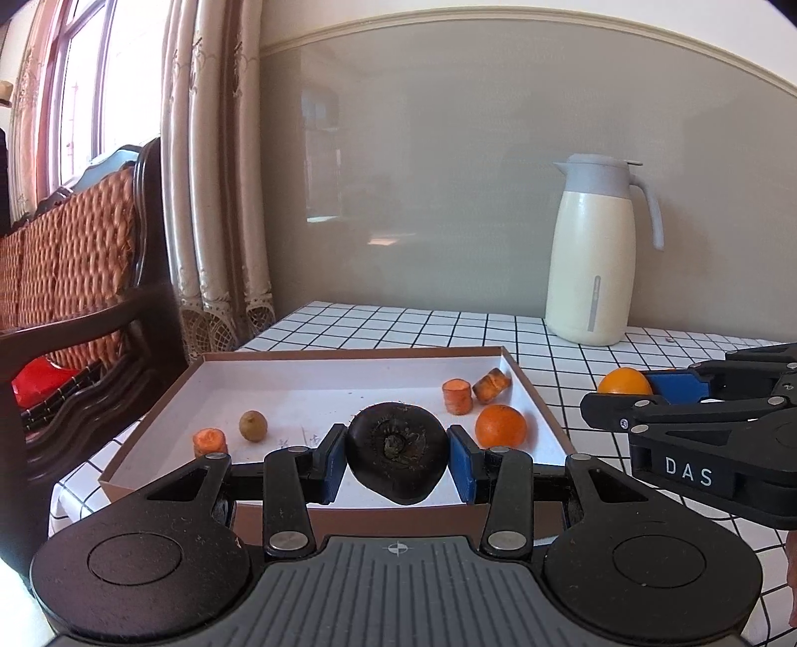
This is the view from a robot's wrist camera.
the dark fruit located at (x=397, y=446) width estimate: 4.0cm.
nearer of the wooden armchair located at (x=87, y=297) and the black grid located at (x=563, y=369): The black grid.
